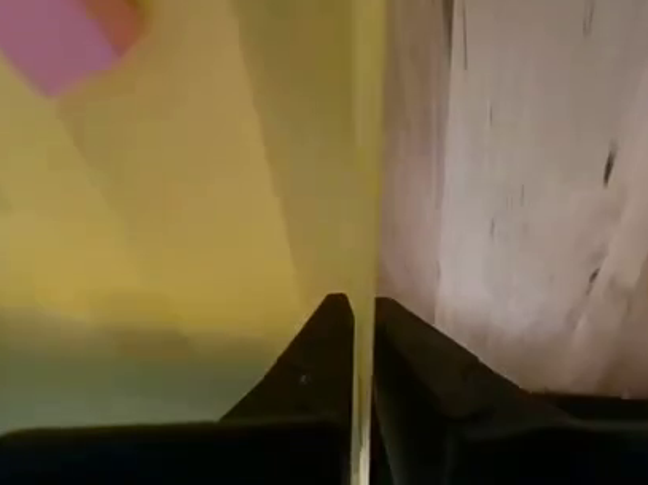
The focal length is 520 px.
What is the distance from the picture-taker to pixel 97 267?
0.184 meters

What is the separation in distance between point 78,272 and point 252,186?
84 millimetres

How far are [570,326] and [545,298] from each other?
0.017m

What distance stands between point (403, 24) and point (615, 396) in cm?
15.8

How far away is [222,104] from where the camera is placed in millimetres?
128

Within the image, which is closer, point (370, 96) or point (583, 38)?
point (583, 38)

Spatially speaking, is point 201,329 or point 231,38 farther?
point 201,329

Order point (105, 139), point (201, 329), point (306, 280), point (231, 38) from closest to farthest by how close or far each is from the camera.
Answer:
point (231, 38) → point (105, 139) → point (306, 280) → point (201, 329)

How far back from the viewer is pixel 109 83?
5.04 inches

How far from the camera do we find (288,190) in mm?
146

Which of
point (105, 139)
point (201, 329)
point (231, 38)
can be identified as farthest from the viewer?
point (201, 329)

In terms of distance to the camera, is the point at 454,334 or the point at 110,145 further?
the point at 454,334

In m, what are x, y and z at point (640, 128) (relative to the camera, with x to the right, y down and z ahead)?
(0.070, -0.025, 0.113)

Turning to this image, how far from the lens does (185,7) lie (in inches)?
4.39

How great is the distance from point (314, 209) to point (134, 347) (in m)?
0.114

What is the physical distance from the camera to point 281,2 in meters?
0.108

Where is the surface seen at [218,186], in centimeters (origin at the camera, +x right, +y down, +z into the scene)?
(-3.0, -1.6, 14.8)

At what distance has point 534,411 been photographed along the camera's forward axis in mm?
63

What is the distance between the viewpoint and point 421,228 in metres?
0.145

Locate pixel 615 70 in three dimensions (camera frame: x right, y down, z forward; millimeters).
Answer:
(60, -35, 104)

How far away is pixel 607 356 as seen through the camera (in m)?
0.173

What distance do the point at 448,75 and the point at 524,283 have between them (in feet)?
0.239

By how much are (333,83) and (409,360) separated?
2.80 inches
